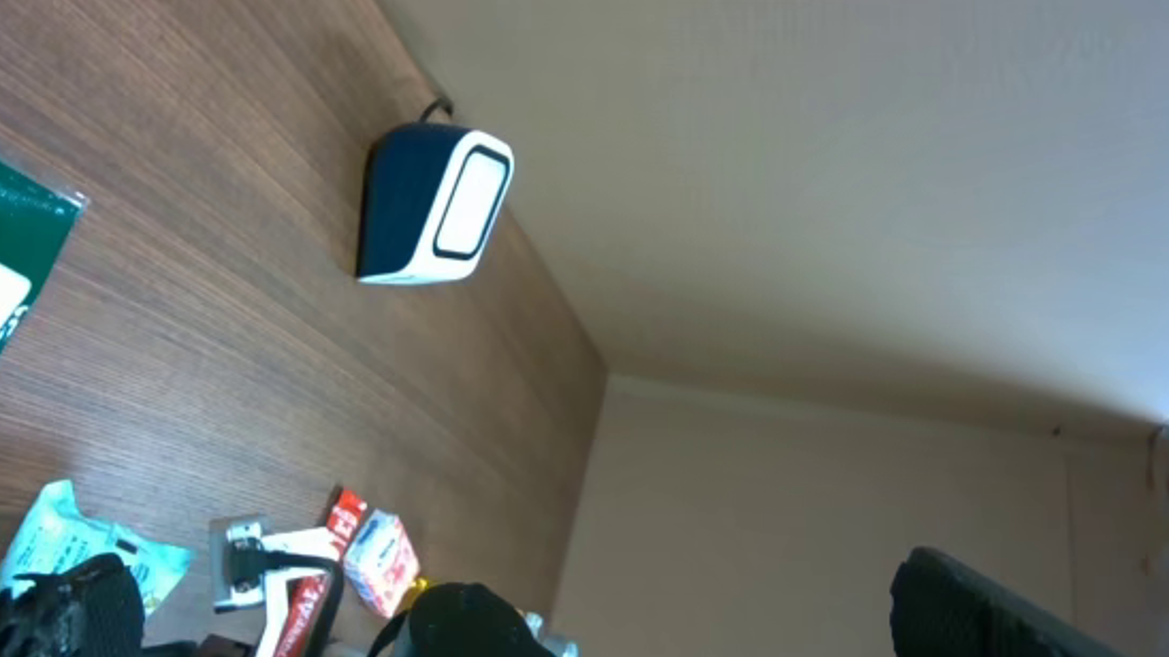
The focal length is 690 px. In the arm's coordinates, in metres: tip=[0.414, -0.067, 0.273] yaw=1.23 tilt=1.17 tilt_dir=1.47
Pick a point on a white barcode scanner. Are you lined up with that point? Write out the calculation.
White barcode scanner: at (438, 171)
Where the gripper would land, going straight down: left of the image
Error right in the image ≈ 0.335 m
Error up in the image ≈ 0.060 m
Image right, in the arm's axes = (cos(yaw), sin(yaw)) = (cos(1.23), sin(1.23)) = (0.334, 0.942)
Image up, in the arm's axes = (-sin(yaw), cos(yaw)) = (-0.942, 0.334)
Move = error right × image right + error up × image up = 0.335 × (0.334, 0.942) + 0.060 × (-0.942, 0.334) = (0.055, 0.336) m
Goal = tip + move = (0.414, -0.067) + (0.055, 0.336) = (0.469, 0.269) m
Distance to move = √(0.055² + 0.336²) = 0.340 m
Lined up (within 0.02 m)? 0.340 ≥ 0.02, so no
